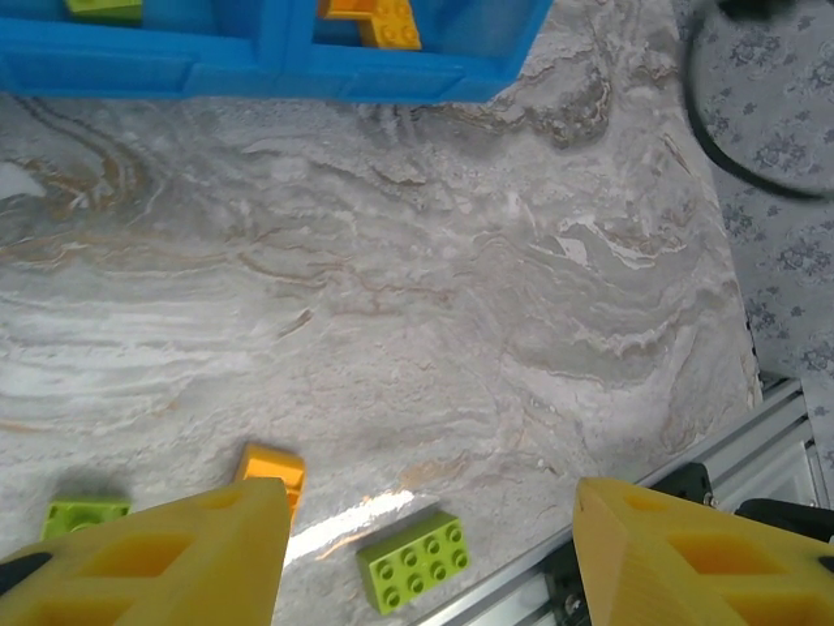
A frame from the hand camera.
up or down in the picture so the gripper points at the blue tray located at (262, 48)
Answer:
up
Relative move from jaws to the green brick located at (421, 557)? A rough figure will do.
Answer:
0 inches to the left, 7 inches down, 5 inches forward
Tell me whether the blue tray is left or right of the end effector.
Answer:
left
